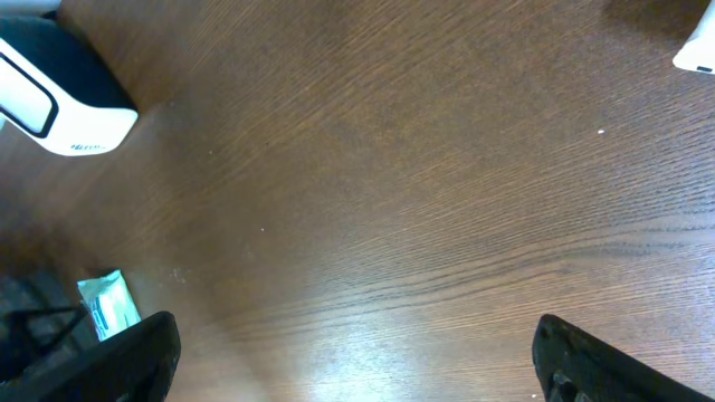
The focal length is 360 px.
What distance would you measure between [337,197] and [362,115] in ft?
0.239

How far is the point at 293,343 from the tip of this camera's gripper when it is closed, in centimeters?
33.8

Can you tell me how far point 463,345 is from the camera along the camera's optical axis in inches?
11.91

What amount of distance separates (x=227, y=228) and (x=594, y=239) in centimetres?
32.5

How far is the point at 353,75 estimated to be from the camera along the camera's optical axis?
261mm

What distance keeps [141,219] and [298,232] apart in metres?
0.240

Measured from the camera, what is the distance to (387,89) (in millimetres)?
254

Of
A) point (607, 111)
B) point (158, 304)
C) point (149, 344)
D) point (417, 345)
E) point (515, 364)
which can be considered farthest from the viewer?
point (158, 304)

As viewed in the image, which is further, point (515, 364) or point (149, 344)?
point (515, 364)

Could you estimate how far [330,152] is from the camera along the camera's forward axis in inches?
11.52

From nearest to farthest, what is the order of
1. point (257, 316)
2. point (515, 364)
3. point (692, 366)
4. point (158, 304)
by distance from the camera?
point (692, 366) < point (515, 364) < point (257, 316) < point (158, 304)

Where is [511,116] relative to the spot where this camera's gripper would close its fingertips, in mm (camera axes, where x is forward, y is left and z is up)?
(131, -98, 87)

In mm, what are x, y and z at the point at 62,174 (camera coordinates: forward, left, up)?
(496, 404, 34)

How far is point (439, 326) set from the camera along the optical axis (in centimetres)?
30.6

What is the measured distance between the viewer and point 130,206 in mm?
447

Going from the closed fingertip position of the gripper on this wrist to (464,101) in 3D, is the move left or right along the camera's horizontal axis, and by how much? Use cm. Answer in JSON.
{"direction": "right", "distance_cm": 7.1}

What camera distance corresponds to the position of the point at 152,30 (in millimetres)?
332

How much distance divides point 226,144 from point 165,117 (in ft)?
0.264

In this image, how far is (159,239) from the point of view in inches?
17.55

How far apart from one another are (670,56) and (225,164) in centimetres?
33.4

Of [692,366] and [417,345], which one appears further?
[417,345]

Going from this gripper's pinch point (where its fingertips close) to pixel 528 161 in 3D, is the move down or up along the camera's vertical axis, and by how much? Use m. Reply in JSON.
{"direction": "up", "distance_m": 0.059}

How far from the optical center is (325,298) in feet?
1.162

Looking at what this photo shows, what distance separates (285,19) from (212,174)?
0.170m

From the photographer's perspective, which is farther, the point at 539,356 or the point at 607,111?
the point at 607,111

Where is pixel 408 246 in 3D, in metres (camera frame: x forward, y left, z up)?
(0.291, -0.043, -0.037)

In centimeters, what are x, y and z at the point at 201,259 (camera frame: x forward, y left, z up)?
(42.2, 17.8, -7.0)
